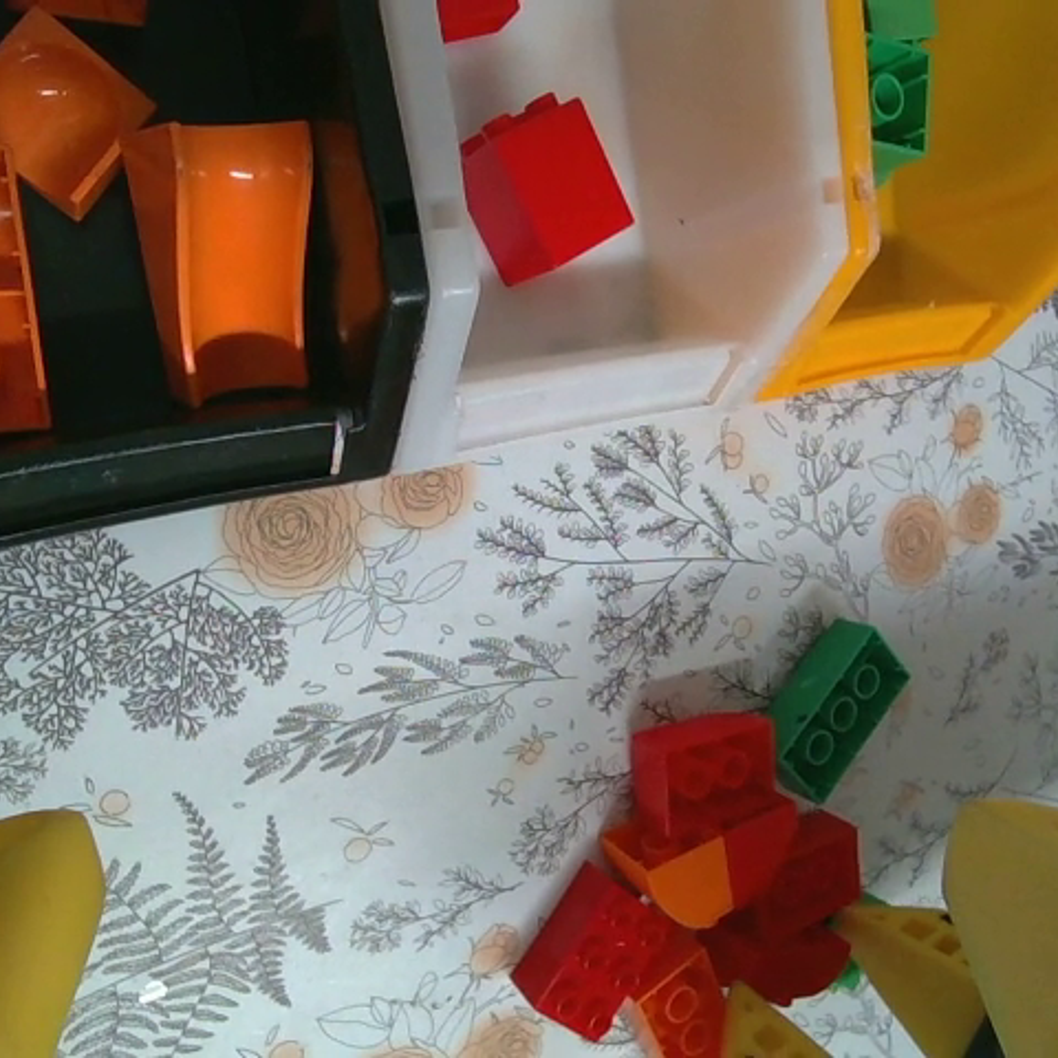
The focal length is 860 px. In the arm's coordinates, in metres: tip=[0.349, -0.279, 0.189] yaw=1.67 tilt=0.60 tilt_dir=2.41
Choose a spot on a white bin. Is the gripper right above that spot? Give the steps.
White bin: pixel (719, 177)
Going straight down, the gripper lands at: (248, 622)
Offset right in the image ≈ 0.130 m
Offset up in the image ≈ 0.129 m
Image right, in the arm's axes = (cos(yaw), sin(yaw)) = (cos(1.67), sin(1.67)) = (-0.099, 0.995)
Image up, in the arm's axes = (-sin(yaw), cos(yaw)) = (-0.995, -0.099)
Move = offset right · image right + offset up · image up = 0.130 · (-0.099, 0.995) + 0.129 · (-0.995, -0.099) = (-0.141, 0.117) m
Goal = tip + move = (0.349, -0.279) + (-0.141, 0.117) = (0.208, -0.162) m
Distance to move = √((-0.141)² + 0.117²) = 0.183 m
Lined up (within 0.02 m)? 0.183 ≥ 0.02, so no
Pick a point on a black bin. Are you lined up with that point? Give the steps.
Black bin: pixel (122, 474)
Going straight down, the gripper lands at: (248, 622)
Offset right in the image ≈ -0.033 m
Offset up in the image ≈ 0.042 m
Image right, in the arm's axes = (cos(yaw), sin(yaw)) = (cos(1.67), sin(1.67)) = (-0.099, 0.995)
Image up, in the arm's axes = (-sin(yaw), cos(yaw)) = (-0.995, -0.099)
Move = offset right · image right + offset up · image up = -0.033 · (-0.099, 0.995) + 0.042 · (-0.995, -0.099) = (-0.039, -0.037) m
Goal = tip + move = (0.349, -0.279) + (-0.039, -0.037) = (0.310, -0.316) m
Distance to move = √((-0.039)² + (-0.037)²) = 0.054 m
Lined up (within 0.02 m)? 0.054 ≥ 0.02, so no
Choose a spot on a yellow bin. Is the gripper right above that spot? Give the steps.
Yellow bin: pixel (986, 221)
Going straight down, the gripper lands at: (248, 622)
Offset right in the image ≈ 0.251 m
Offset up in the image ≈ 0.131 m
Image right, in the arm's axes = (cos(yaw), sin(yaw)) = (cos(1.67), sin(1.67)) = (-0.099, 0.995)
Image up, in the arm's axes = (-sin(yaw), cos(yaw)) = (-0.995, -0.099)
Move = offset right · image right + offset up · image up = 0.251 · (-0.099, 0.995) + 0.131 · (-0.995, -0.099) = (-0.155, 0.237) m
Goal = tip + move = (0.349, -0.279) + (-0.155, 0.237) = (0.194, -0.042) m
Distance to move = √((-0.155)² + 0.237²) = 0.283 m
Lined up (within 0.02 m)? 0.283 ≥ 0.02, so no
